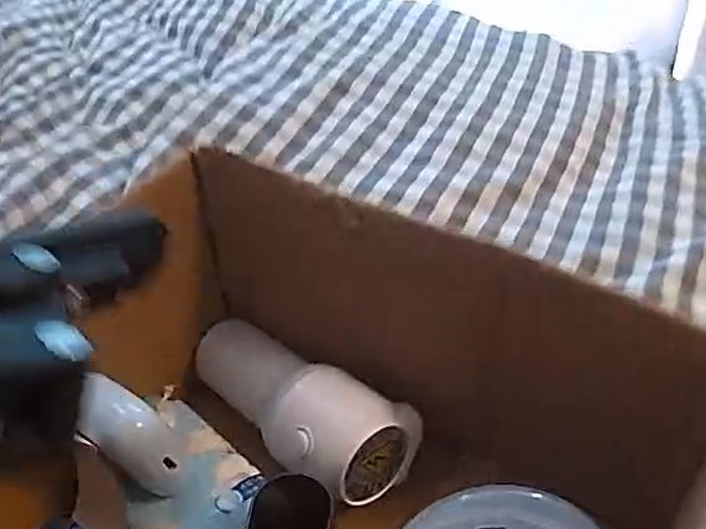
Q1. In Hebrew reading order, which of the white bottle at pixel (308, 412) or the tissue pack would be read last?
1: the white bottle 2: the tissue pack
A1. 2

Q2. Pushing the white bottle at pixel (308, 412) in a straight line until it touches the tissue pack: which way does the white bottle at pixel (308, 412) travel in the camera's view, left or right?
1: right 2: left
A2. 2

